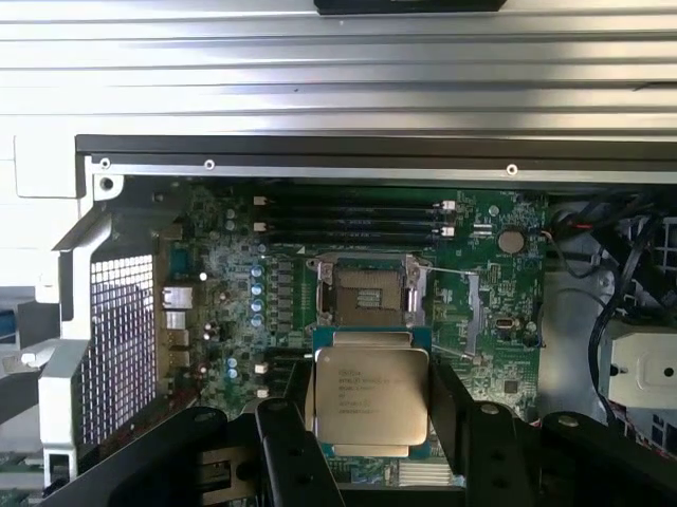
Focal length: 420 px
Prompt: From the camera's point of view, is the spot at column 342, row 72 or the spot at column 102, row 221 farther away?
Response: spot at column 342, row 72

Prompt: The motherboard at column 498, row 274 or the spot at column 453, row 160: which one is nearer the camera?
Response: spot at column 453, row 160

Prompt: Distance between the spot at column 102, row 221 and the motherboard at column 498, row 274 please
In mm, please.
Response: 286

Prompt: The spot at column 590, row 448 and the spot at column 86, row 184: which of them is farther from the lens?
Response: spot at column 86, row 184

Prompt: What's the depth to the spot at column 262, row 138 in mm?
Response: 192

